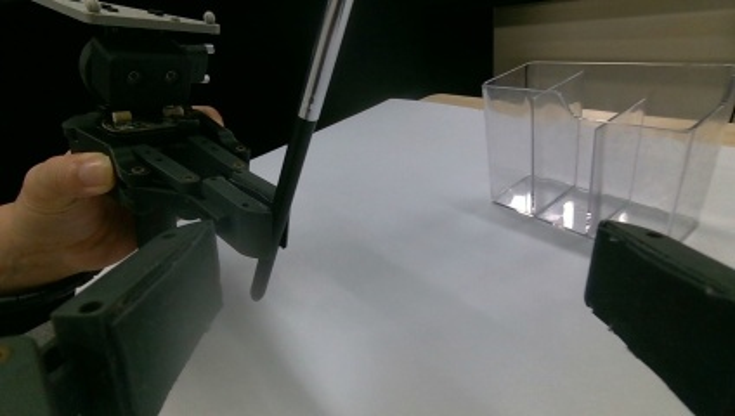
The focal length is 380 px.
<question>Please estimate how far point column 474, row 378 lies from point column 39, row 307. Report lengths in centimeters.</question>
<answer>26.3 centimeters</answer>
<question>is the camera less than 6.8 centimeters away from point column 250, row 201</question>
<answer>No</answer>
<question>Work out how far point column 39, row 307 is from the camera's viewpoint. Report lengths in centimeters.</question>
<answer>23.3 centimeters</answer>
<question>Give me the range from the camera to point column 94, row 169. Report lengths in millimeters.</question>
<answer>168 millimeters</answer>
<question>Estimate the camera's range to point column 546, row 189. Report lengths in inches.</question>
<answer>10.4 inches</answer>
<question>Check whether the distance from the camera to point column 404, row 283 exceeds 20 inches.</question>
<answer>No</answer>
